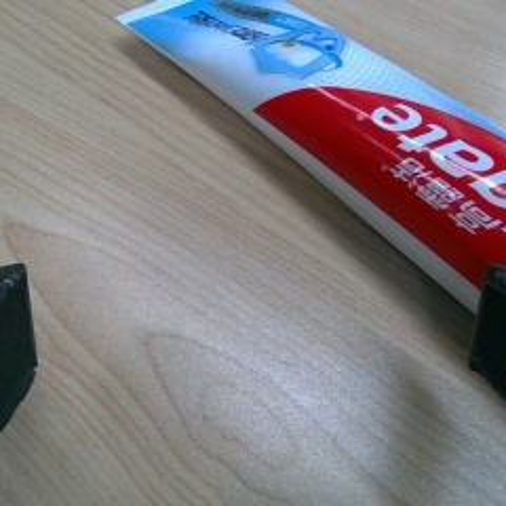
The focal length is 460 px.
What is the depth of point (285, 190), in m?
0.142
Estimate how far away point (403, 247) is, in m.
0.117
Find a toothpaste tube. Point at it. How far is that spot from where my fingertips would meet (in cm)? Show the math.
Where the fingertips would meet: at (246, 279), depth ≈ 11.2 cm
Toothpaste tube: at (458, 192), depth ≈ 10.2 cm
Forward = object depth - fingertip depth = 10.2 - 11.2 = -1.0 cm
Right of the fingertips ≈ 4.7 cm
Down from the fingertips ≈ -2.0 cm
Total distance = sqrt(forward^2 + right^2 + down^2) = sqrt((-1.0)^2 + 4.7^2 + (-2.0)^2) = 5.2 cm
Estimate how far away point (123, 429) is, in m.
0.107
